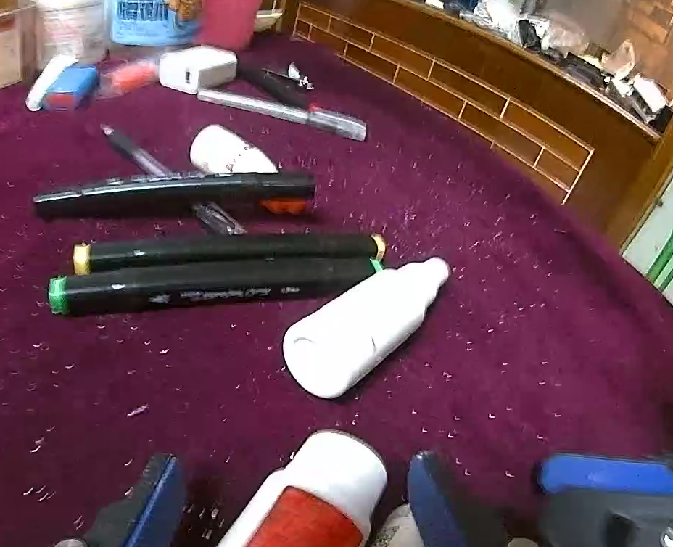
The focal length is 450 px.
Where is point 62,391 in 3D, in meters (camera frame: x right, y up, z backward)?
(-0.099, -0.040, -0.136)

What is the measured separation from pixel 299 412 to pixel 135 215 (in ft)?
0.456

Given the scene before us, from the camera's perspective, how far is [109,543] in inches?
2.53

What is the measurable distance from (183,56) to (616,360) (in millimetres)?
420

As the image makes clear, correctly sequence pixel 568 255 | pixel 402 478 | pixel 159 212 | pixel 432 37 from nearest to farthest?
pixel 402 478 → pixel 159 212 → pixel 568 255 → pixel 432 37

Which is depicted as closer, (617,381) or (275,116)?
(617,381)

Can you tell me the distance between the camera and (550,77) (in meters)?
0.783

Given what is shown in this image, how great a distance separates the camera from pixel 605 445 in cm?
18.7

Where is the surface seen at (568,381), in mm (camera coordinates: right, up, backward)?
(127, -53, -214)

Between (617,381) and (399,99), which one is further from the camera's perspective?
(399,99)

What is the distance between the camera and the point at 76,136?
0.889 ft

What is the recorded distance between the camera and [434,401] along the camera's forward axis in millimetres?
180

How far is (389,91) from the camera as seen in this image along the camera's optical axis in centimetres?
40.7

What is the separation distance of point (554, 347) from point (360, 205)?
0.472ft

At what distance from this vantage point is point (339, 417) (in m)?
0.161

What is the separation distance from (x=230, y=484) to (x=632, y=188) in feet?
3.058

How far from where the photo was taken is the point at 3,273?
0.167 meters

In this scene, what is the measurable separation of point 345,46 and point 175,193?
110.8cm

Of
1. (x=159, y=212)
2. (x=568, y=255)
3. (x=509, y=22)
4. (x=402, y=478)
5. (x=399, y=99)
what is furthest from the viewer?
(x=509, y=22)

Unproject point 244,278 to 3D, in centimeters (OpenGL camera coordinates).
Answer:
(-3.8, -0.2, -18.6)

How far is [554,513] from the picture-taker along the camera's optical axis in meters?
0.100

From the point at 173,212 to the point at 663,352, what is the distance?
344 millimetres

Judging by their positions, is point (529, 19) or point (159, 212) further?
point (529, 19)
